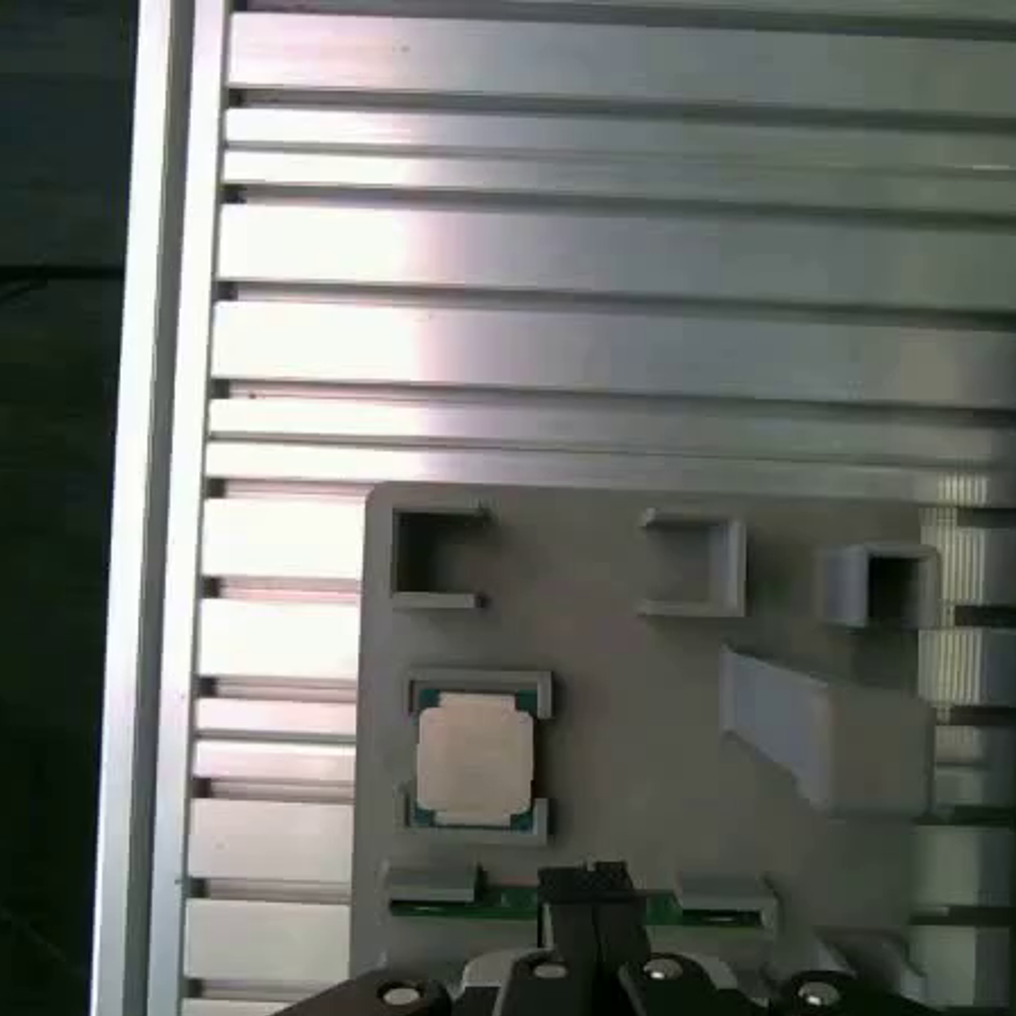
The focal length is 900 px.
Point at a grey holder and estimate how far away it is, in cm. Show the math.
Pixel: (851, 742)
Edge pixels: (808, 802), (838, 683)
Size in pixels = √((838 - 808)² + (802 - 683)²) = 123 px
Physical size ≈ 3.0 cm
Distance from the camera = focal length · physical size / size in pixels = 900 · 3.0 / 123 = 22.0 cm
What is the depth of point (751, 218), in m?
0.36
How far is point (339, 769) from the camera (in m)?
0.36
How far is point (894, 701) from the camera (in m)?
0.21
